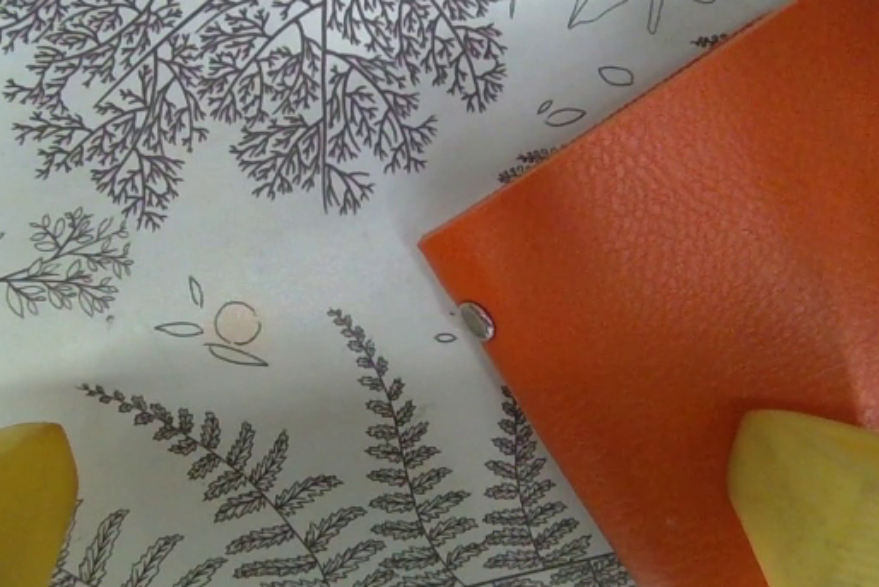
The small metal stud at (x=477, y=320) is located 0.021 m from the end effector's fingertips.
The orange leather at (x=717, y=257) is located 0.051 m from the end effector's fingertips.
